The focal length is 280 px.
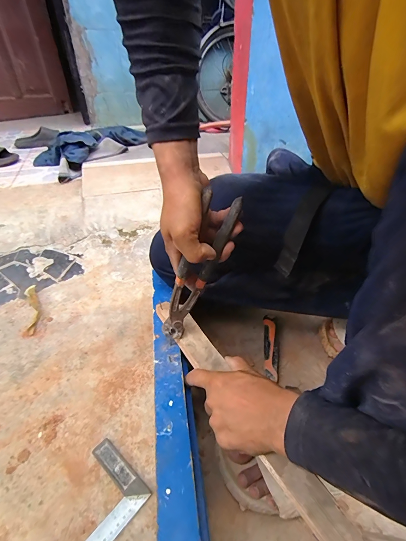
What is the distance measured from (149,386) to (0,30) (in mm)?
2239

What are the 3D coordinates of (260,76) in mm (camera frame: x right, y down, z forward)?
(173, -574, 829)

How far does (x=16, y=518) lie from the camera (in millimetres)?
380

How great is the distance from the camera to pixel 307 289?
0.506m

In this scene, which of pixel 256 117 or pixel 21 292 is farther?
pixel 256 117

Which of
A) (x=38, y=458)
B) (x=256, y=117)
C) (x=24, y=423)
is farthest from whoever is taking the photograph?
(x=256, y=117)

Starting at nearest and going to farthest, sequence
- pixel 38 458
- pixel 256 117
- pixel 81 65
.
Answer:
pixel 38 458 < pixel 256 117 < pixel 81 65

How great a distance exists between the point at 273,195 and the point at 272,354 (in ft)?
1.051

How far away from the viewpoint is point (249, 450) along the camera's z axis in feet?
0.955

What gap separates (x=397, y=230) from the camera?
14.3cm

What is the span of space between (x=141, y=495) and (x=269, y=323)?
1.305ft

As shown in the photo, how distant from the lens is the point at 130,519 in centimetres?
37.4

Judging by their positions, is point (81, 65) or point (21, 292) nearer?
point (21, 292)

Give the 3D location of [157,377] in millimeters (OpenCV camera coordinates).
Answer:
(-64, 152, 388)

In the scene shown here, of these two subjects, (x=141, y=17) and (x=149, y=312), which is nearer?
(x=141, y=17)

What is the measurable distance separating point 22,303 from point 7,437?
34.2cm

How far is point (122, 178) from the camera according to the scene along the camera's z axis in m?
0.997

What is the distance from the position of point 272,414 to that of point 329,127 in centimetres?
28.5

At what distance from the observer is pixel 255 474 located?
0.389m

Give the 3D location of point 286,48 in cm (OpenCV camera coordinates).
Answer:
(6.9, -18.1, 22.8)

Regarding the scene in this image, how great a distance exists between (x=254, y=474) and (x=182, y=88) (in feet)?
1.683

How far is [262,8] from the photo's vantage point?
0.733 metres

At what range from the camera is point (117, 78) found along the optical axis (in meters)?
1.578
